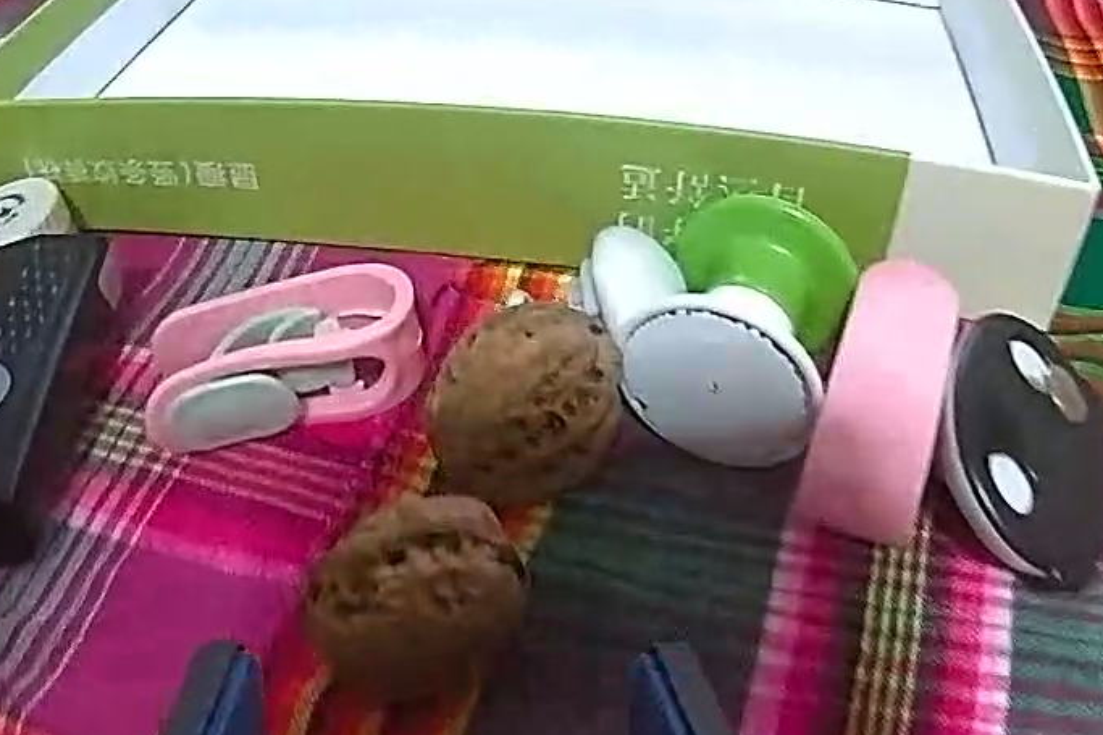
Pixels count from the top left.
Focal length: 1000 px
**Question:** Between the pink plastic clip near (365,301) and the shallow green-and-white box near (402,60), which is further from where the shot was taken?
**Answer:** The shallow green-and-white box

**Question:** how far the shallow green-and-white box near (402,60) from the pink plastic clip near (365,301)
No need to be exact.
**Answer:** 11 centimetres

